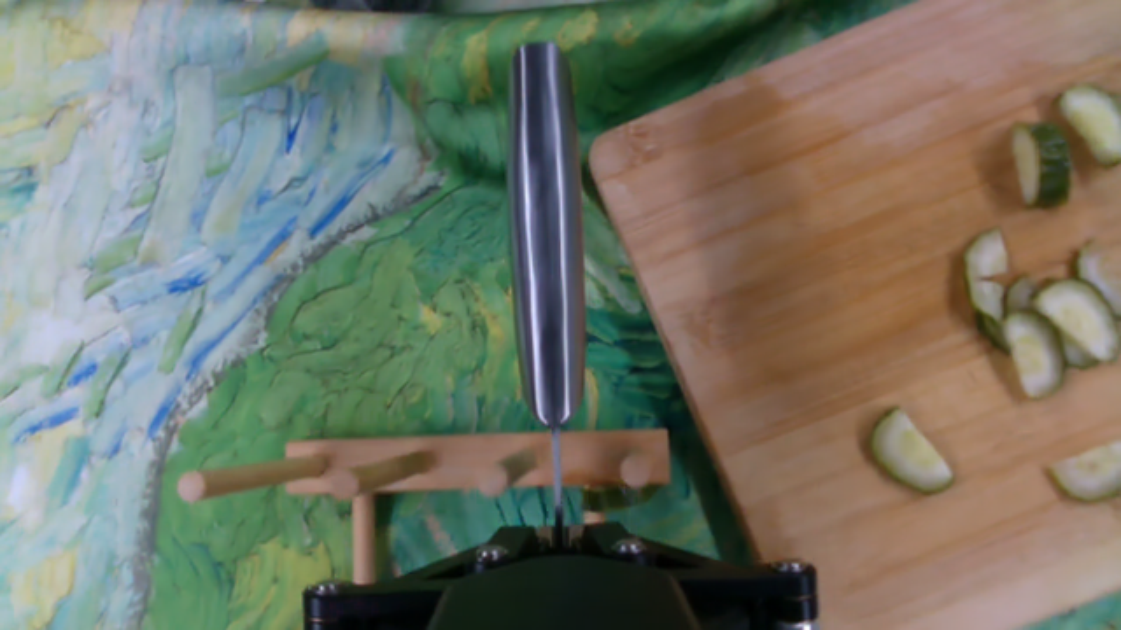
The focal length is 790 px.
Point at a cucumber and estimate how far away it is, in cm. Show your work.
Location: (904, 454)
Edges: (878, 422), (936, 491)
Apparent size = √((936 - 878)² + (491 - 422)²) = 90 px
Actual size ≈ 3.3 cm
Depth = focal length × actual size / apparent size = 790 × 3.3 / 90 = 29.0 cm
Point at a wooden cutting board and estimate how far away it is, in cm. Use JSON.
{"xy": [803, 189], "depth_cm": 31.8}
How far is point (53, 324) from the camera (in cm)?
35.4
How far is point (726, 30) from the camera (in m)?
0.320
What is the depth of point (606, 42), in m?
0.313
